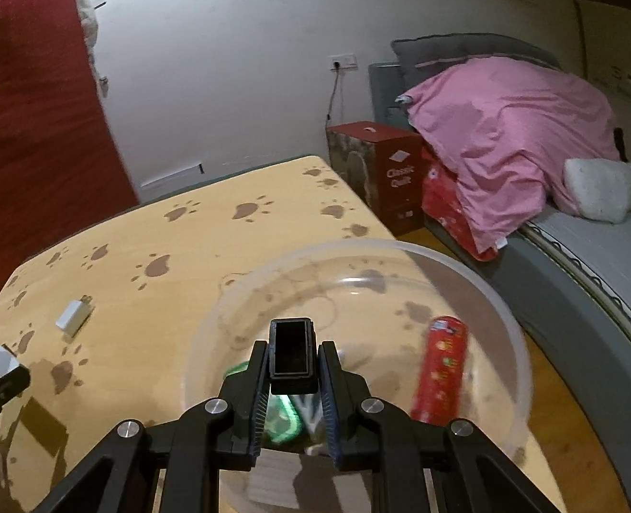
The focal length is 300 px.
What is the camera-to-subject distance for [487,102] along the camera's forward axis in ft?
2.902

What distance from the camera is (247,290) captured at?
0.239 m

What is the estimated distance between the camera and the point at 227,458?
60mm

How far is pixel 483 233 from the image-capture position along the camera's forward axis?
3.315ft

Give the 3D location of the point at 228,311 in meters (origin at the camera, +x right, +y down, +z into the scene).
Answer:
(-0.068, 0.043, 0.224)

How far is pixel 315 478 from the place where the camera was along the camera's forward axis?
11.1 centimetres

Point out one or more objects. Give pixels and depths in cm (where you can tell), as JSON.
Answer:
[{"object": "pink duvet", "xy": [510, 138], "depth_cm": 80.6}, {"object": "red carton", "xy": [391, 171], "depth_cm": 130.3}, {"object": "small black box", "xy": [291, 355], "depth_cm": 10.9}, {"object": "red tube", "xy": [441, 367], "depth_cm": 15.2}, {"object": "clear plastic bowl", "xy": [506, 310]}]

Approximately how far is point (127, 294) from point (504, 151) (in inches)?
44.09

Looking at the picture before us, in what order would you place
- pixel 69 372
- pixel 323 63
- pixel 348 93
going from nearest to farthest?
pixel 69 372, pixel 323 63, pixel 348 93

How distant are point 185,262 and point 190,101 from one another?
4.796 ft

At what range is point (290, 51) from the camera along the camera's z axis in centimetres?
136.1

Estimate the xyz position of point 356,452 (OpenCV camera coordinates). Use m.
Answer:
(0.011, 0.049, 0.062)

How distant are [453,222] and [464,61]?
1.066m

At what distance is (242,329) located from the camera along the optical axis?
236mm

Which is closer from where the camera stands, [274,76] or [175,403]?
[175,403]

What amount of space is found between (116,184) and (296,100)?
109.4 cm

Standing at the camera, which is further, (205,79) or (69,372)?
(205,79)

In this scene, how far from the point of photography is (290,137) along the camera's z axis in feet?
5.376
